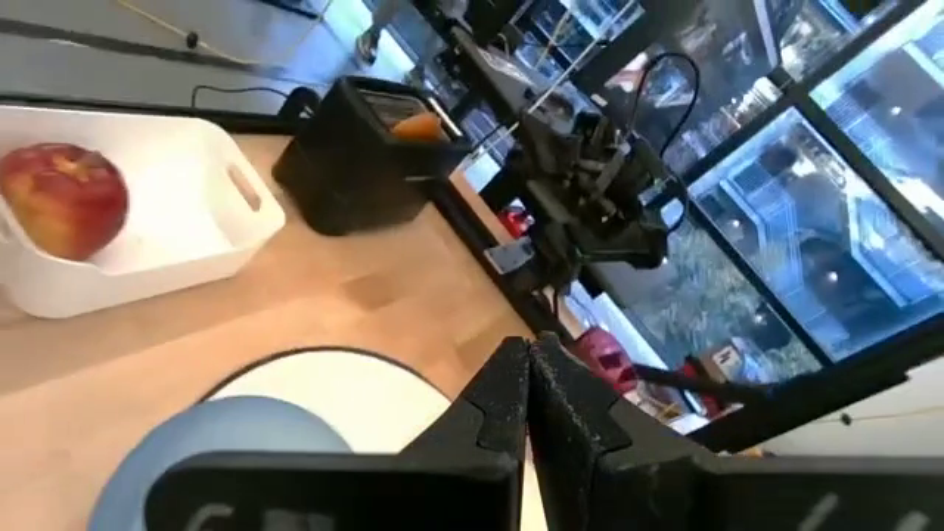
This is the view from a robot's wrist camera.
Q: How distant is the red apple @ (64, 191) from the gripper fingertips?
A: 38.3 cm
